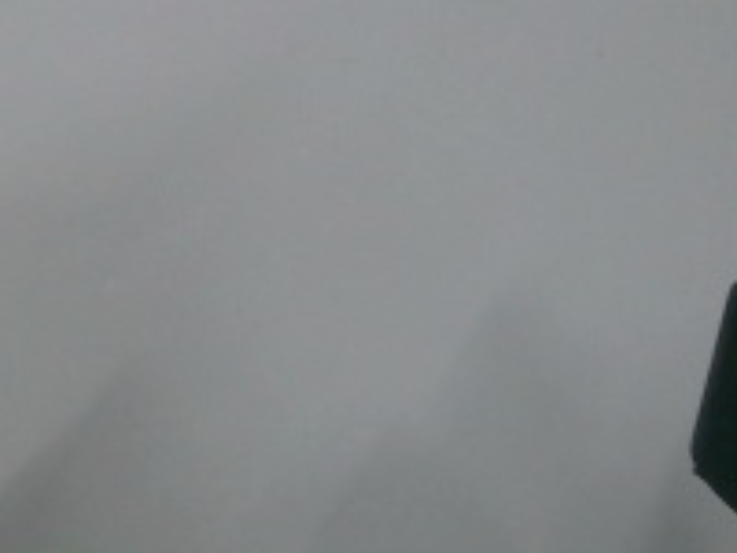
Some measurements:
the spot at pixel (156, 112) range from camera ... 15 cm
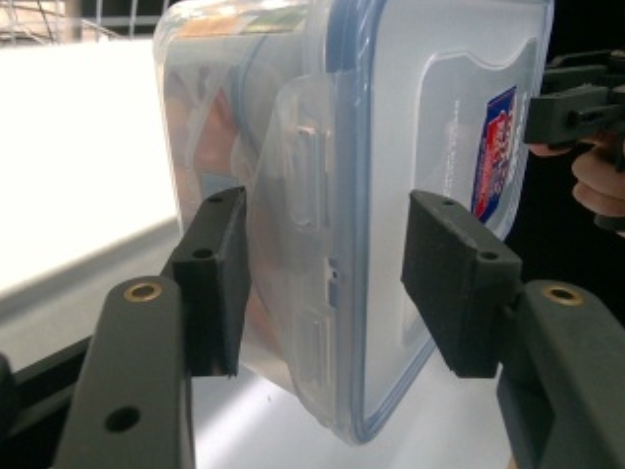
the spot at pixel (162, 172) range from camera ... 51 cm
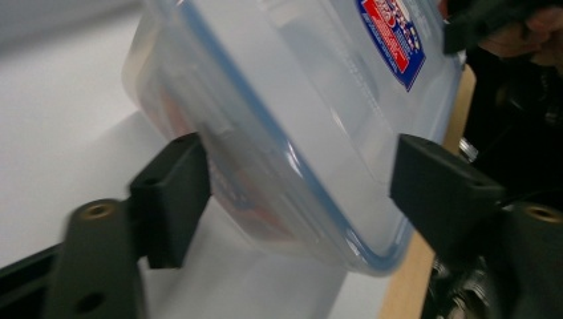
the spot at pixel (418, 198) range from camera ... 9 cm
